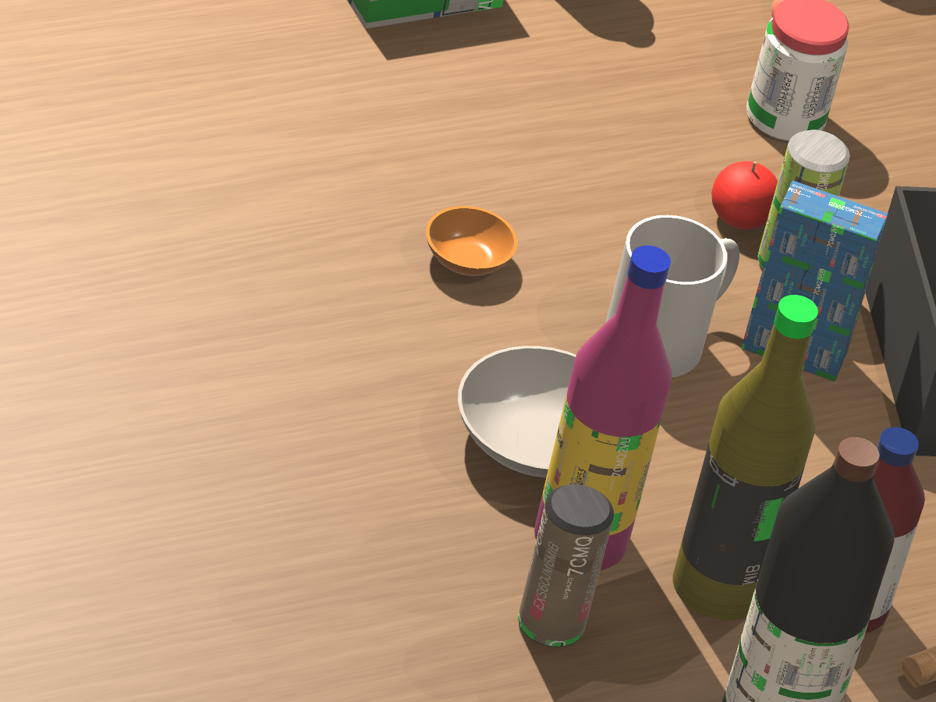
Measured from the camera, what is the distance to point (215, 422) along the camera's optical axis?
11.545 feet

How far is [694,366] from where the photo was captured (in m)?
3.655

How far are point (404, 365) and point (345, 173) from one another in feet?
0.780

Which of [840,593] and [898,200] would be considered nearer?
[840,593]

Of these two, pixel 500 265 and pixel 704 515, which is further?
pixel 500 265

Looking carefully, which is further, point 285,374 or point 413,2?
point 413,2

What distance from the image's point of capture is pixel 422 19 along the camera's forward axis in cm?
393.4

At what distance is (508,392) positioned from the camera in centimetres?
358.3

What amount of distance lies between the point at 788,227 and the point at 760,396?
0.308m

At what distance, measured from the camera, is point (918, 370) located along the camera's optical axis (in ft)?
11.813

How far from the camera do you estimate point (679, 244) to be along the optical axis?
11.958 feet

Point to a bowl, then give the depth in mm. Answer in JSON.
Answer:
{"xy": [470, 240], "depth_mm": 3722}

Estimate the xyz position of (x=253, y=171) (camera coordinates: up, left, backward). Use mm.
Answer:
(153, 183, -3748)

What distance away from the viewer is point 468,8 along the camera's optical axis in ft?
12.958

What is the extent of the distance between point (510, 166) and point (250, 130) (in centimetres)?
22.8

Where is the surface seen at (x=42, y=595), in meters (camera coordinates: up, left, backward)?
(-0.187, 0.326, -3.352)

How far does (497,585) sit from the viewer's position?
343.6 cm

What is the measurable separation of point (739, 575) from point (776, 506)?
7.6 cm
